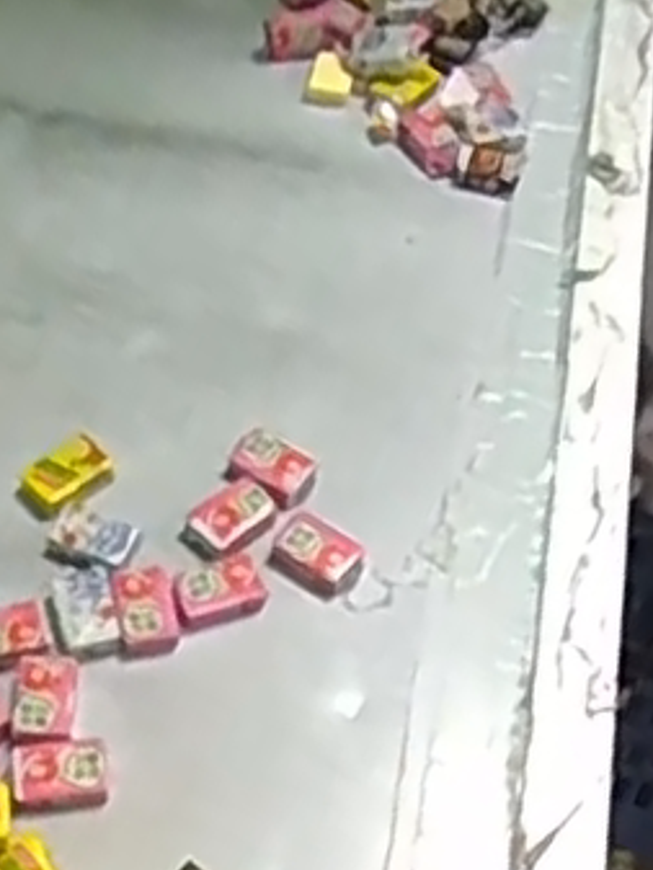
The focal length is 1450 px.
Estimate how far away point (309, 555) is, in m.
0.44
